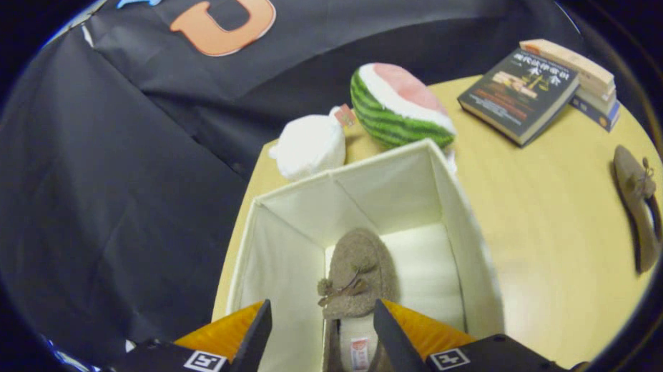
How far is the plush watermelon slice near x=400, y=106 from me, looking through this camera? Roughly is fine. Reply in plain English.

About 0.32 metres.

Please tell me whether the point at x=189, y=53 or the white soft toy near x=309, y=148 is farther from the camera. Reply in plain English.

That's the point at x=189, y=53.

Can you estimate how far the plush watermelon slice near x=400, y=106 is from the white soft toy near x=309, y=148? Roughly is fine. Reply in plain English.

Straight line: 0.17 metres.

What is the depth value of the point at x=403, y=337? Roughly is fine. Reply in plain English.

It's 0.08 metres away.

Tell me the distance from the viewpoint to the point at x=252, y=75. Roughly is fine. Reply in plain English.

I'd estimate 0.59 metres.

